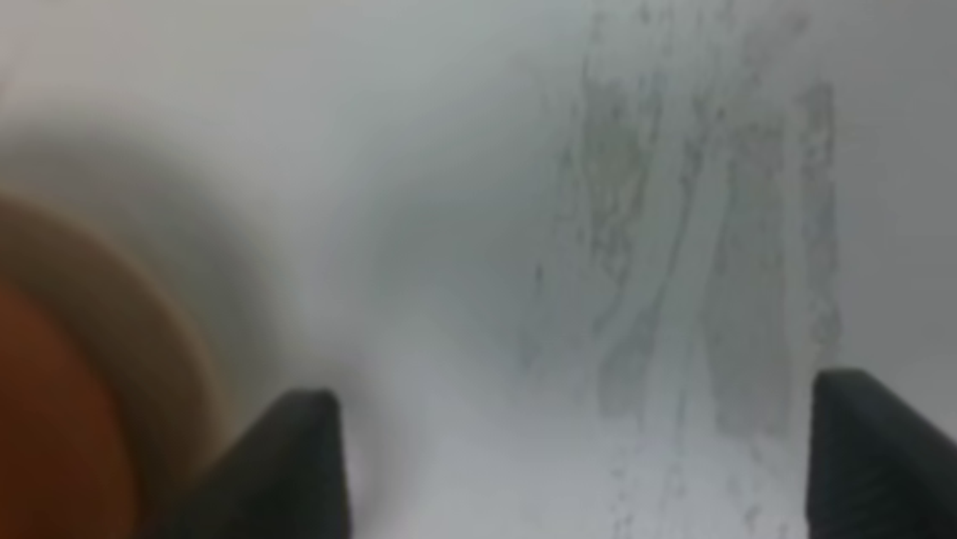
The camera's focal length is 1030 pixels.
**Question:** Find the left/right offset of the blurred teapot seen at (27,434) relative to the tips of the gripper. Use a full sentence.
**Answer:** The lateral offset of the blurred teapot seen at (27,434) from the gripper fingertips is 3.1 inches to the left.

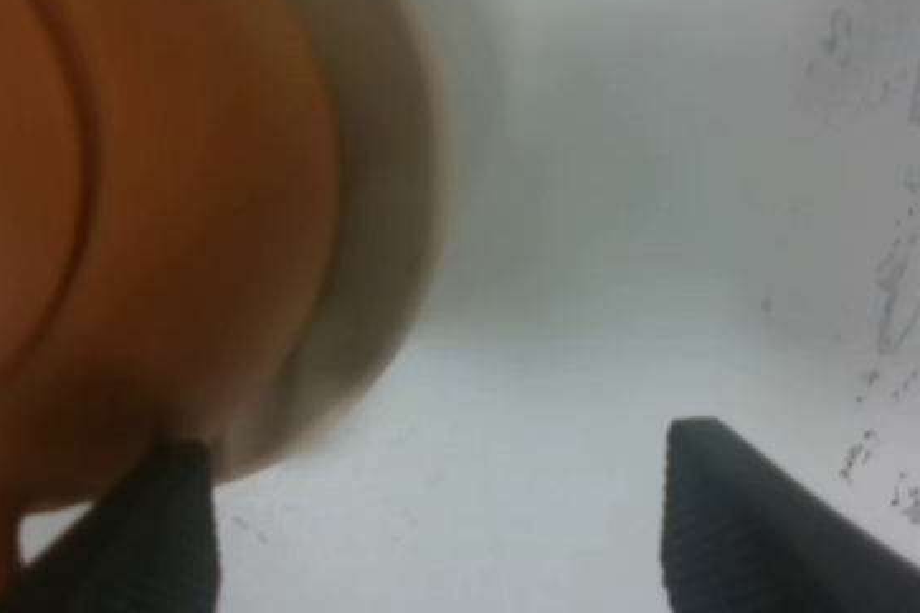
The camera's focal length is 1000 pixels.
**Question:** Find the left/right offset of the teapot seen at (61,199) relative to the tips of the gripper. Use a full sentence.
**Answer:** The lateral offset of the teapot seen at (61,199) from the gripper fingertips is 1.4 inches to the left.

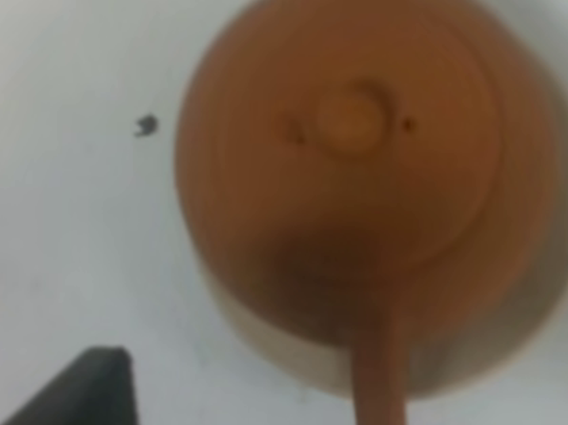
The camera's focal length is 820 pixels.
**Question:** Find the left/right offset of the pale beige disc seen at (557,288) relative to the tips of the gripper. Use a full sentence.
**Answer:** The lateral offset of the pale beige disc seen at (557,288) from the gripper fingertips is 2.4 inches to the right.

